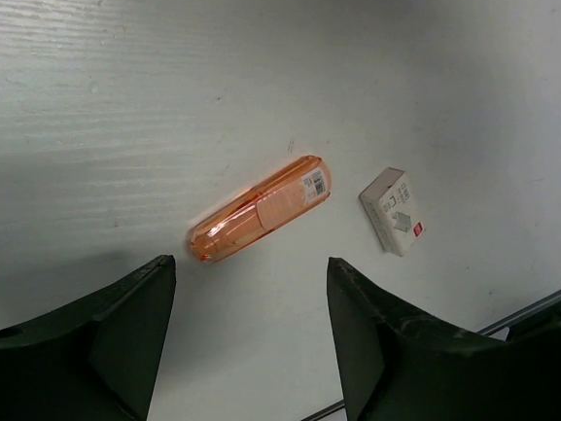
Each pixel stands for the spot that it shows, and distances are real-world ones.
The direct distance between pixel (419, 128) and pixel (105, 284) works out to 0.22 m.
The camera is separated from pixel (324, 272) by 0.25 m.
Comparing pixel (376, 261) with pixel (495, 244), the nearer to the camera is pixel (376, 261).
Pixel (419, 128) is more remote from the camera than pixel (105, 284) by 0.09 m.
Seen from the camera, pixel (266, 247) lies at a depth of 0.22 m.
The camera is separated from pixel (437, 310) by 0.34 m.
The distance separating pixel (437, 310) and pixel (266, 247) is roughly 0.20 m.
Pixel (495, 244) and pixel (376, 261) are 0.16 m apart.
